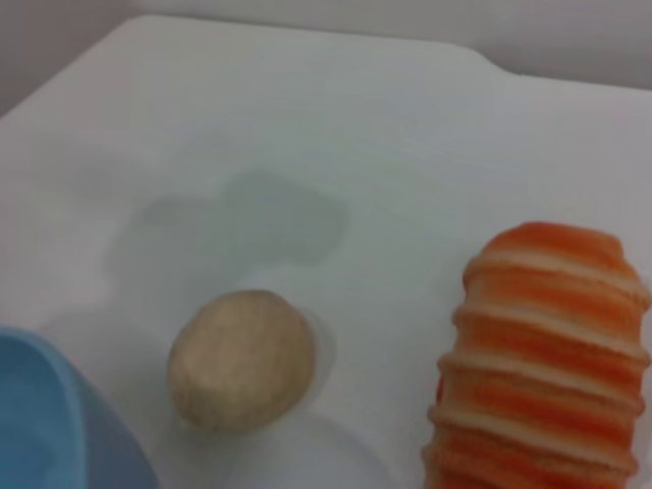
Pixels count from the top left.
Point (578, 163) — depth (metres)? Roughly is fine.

I'd say 0.31 metres.

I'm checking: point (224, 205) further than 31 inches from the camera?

no

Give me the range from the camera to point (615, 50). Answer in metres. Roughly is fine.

Approximately 0.36 metres.

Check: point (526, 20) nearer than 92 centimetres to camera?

yes

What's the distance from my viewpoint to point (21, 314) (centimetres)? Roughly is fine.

Approximately 37 centimetres.

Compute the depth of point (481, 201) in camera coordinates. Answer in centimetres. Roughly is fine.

Maybe 31 centimetres.

